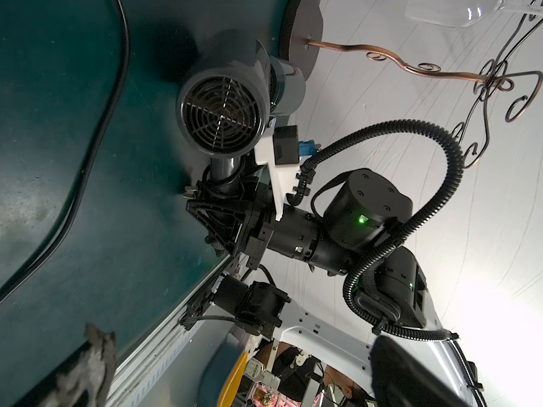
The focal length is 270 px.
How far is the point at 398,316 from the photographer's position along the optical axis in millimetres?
325

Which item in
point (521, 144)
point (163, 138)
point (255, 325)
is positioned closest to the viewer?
point (163, 138)

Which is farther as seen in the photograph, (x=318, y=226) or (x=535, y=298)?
(x=535, y=298)

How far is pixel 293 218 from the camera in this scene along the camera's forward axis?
32.2 cm

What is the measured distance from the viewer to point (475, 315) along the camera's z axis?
2.346 ft

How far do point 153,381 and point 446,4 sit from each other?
66.4 cm

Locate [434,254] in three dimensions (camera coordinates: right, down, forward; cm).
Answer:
(38.7, 11.5, 70.4)

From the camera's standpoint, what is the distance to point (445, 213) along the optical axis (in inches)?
26.43

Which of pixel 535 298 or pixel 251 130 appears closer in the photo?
pixel 251 130

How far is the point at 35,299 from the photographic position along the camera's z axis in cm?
18.3

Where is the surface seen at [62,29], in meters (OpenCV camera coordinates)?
(-0.122, -0.095, 0.141)

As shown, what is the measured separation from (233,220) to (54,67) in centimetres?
21.6

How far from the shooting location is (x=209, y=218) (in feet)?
1.064

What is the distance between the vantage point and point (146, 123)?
228 millimetres

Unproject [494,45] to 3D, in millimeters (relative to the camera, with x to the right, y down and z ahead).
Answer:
(419, -282, 561)

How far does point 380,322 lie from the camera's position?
12.66 inches

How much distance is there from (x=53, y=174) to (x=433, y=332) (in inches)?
16.74

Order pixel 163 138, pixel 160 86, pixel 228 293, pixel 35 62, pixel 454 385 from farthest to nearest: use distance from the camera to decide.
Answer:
pixel 228 293 > pixel 454 385 > pixel 163 138 > pixel 160 86 > pixel 35 62

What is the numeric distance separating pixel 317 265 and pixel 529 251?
0.582 metres

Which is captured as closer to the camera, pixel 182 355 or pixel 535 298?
pixel 182 355

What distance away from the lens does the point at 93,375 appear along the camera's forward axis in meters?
0.078

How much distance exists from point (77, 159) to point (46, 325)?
13.1 centimetres

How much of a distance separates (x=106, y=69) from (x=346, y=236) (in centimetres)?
25.9
